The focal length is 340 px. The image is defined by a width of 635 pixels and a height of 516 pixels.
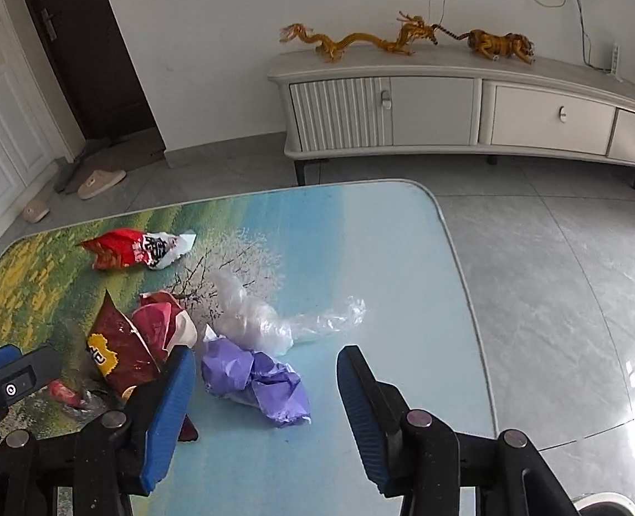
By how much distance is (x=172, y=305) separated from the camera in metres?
0.210

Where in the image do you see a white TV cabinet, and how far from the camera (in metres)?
(464, 113), 0.916 metres

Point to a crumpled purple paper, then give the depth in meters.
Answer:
(255, 380), 0.170 meters

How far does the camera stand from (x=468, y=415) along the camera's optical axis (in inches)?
6.48

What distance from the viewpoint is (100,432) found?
6.2 cm

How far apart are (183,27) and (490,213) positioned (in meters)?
1.232

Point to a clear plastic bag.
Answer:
(266, 319)

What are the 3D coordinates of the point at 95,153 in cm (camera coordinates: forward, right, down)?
(182.7, -143.9, -71.5)

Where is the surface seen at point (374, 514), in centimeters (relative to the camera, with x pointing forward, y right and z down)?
(13.5, 3.4, 12.7)

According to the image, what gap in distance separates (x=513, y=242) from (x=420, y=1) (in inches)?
32.43

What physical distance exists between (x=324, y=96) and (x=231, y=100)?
0.489 meters

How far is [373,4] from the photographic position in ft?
2.935

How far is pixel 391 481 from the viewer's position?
6.5 centimetres

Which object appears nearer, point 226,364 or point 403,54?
point 226,364

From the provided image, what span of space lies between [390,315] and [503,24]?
4.205 ft

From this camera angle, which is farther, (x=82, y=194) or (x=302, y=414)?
(x=82, y=194)

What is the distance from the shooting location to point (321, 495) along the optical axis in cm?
14.5

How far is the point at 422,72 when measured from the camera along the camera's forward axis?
2.749 ft

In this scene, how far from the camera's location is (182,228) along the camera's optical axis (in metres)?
0.312

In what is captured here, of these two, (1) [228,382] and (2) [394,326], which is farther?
(2) [394,326]
